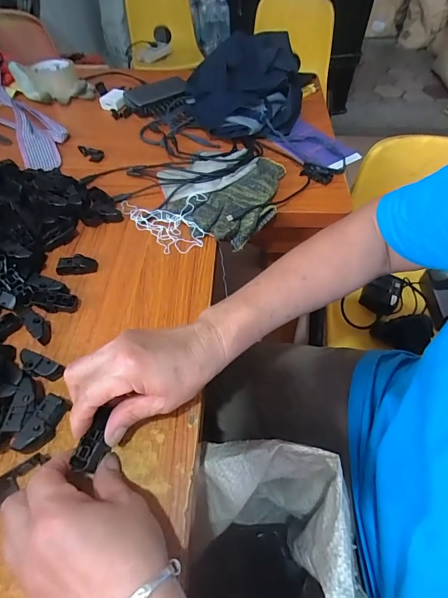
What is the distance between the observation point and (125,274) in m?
0.441

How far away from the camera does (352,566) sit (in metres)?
0.291

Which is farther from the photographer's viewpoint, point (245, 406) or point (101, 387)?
point (245, 406)

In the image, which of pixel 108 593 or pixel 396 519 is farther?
pixel 396 519

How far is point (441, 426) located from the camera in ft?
0.835

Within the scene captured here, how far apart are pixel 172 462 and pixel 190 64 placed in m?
1.727

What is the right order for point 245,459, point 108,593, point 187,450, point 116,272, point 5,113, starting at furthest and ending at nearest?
point 5,113 > point 116,272 > point 245,459 > point 187,450 > point 108,593

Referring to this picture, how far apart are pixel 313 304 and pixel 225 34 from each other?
8.853 feet

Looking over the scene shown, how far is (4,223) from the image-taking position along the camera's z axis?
1.455 ft

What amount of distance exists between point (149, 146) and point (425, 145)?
0.518 meters

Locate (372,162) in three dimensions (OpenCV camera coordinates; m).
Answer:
(0.289, -0.265, 0.634)

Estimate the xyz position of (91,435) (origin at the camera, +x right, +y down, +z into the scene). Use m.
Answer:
(-0.108, 0.110, 0.308)

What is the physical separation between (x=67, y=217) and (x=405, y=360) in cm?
49.1

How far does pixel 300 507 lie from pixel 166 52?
1.926 meters

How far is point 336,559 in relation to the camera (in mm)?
293

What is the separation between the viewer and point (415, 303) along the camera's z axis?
0.726 metres

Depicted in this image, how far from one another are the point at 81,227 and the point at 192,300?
0.200 metres

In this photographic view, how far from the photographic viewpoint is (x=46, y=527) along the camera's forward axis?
0.240 metres

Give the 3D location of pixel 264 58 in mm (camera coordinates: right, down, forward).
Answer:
(84, -502, 674)

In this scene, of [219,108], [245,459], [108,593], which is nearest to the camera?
[108,593]

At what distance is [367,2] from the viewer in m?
1.685

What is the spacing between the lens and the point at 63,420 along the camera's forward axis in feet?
1.142

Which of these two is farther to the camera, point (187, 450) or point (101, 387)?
point (187, 450)
